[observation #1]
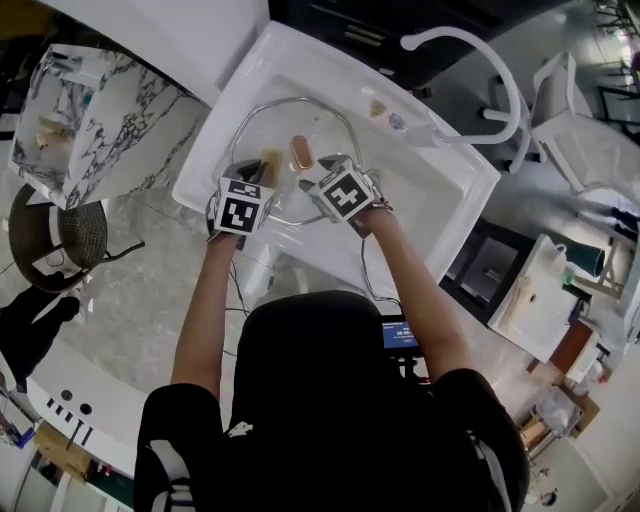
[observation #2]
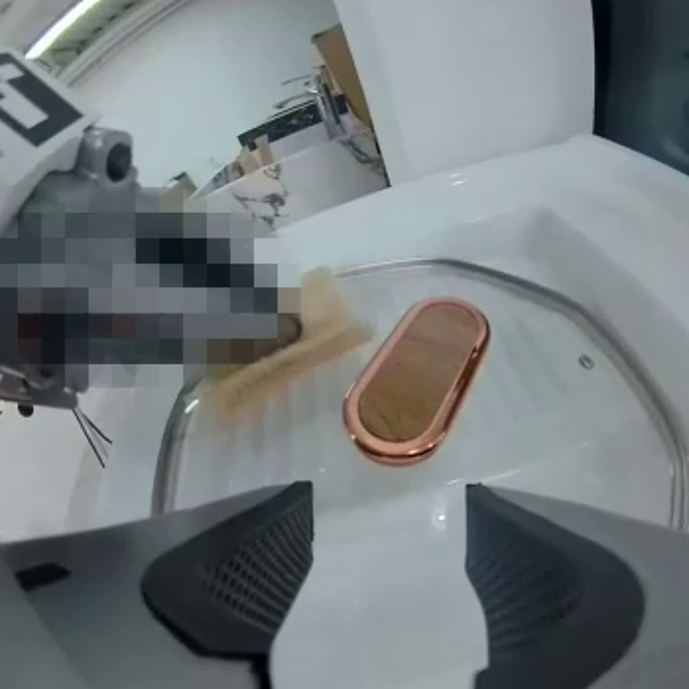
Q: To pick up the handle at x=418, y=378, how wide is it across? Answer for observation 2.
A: 35 mm
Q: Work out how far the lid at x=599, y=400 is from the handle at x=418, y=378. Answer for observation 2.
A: 143 mm
